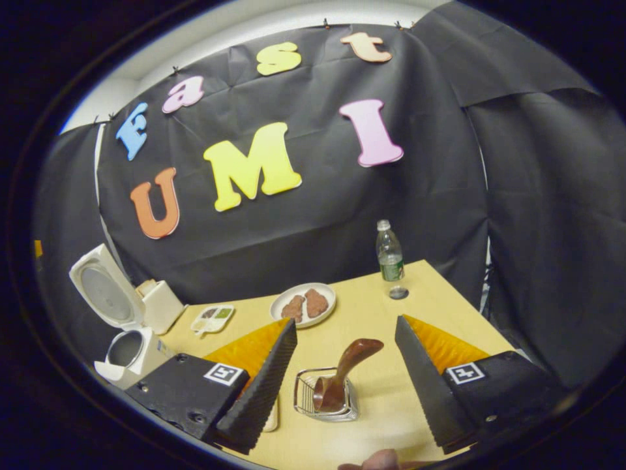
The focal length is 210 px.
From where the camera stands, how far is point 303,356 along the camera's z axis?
37.9 cm

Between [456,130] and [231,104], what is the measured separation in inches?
36.04

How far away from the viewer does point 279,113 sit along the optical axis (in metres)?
0.673

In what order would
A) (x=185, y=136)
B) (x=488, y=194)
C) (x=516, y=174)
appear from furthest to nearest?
(x=185, y=136) → (x=488, y=194) → (x=516, y=174)

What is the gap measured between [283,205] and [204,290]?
0.537 m

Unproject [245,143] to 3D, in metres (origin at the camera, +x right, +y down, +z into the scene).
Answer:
(-0.268, -0.390, 0.702)

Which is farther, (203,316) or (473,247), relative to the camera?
(473,247)

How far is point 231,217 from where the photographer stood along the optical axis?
2.453 ft

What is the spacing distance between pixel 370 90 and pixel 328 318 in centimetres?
89.1

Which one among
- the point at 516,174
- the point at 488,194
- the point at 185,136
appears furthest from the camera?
the point at 185,136

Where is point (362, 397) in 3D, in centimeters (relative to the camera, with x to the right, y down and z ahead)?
(6.6, 29.7, 23.3)

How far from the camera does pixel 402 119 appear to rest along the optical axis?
613mm

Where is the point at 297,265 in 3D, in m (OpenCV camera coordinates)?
(-0.057, 0.125, 0.762)

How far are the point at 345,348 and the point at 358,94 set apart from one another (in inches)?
35.83

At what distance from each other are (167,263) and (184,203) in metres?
0.307

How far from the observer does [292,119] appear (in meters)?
0.674

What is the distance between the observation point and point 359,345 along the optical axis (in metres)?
0.172

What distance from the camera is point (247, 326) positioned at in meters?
0.542

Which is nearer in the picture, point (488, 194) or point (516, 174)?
point (516, 174)

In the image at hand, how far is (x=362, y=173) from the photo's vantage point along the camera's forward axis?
673mm

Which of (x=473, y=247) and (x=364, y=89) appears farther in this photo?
(x=473, y=247)

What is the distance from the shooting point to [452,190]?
65.6 cm

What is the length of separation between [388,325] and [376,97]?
2.759 ft
